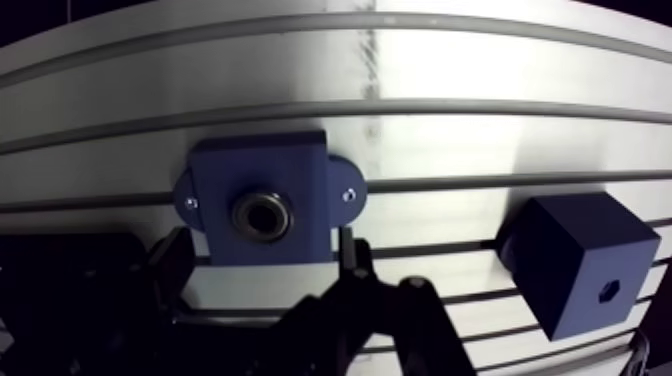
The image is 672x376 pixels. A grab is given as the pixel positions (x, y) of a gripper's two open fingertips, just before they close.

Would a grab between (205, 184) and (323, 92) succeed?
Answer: No

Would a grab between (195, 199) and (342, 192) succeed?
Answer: Yes

